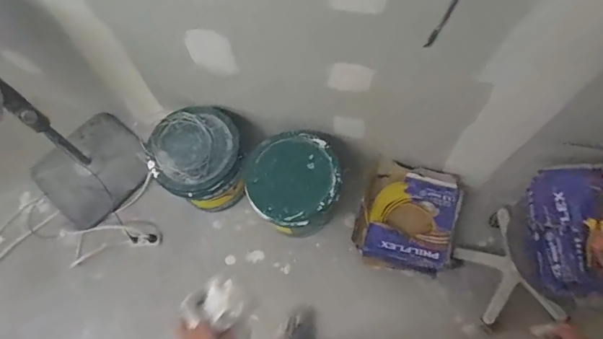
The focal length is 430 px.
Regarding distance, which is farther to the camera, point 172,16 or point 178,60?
point 178,60

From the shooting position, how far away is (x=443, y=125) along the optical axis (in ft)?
4.186

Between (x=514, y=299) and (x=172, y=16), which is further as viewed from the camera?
(x=514, y=299)

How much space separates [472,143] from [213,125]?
0.807m

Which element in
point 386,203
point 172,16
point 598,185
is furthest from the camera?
point 386,203

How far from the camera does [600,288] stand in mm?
880

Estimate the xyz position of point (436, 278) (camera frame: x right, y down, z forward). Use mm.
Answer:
(430, 350, 1366)

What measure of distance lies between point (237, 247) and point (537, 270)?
94.6cm

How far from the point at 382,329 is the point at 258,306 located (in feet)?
1.379

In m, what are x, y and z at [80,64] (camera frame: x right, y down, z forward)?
(-0.793, -0.377, 1.532)

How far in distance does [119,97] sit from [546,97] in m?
1.356

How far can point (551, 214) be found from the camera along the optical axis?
937 millimetres

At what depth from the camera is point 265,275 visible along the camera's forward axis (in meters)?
1.462

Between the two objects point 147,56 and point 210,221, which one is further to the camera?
point 210,221

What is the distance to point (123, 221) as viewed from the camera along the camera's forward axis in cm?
149.2

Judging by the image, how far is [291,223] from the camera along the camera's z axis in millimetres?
1260

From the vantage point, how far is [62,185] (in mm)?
1581

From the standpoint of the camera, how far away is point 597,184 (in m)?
0.918

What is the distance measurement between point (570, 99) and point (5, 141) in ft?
6.157

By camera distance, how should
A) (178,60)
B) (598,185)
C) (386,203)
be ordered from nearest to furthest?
(598,185) < (178,60) < (386,203)

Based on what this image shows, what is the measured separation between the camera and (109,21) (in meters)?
1.155

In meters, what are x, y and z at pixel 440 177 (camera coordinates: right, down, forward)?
(0.452, 0.025, 1.391)

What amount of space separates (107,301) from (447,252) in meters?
1.128
